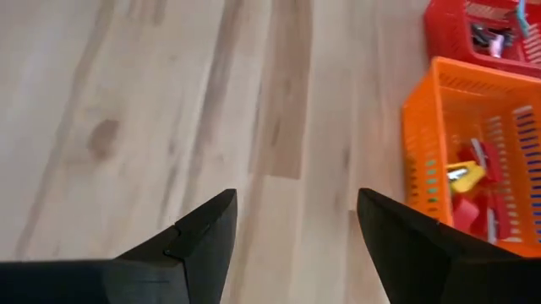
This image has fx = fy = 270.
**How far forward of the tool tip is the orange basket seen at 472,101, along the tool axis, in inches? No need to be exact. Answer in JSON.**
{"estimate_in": 6}

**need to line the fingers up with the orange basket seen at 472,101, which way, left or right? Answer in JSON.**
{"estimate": "right"}

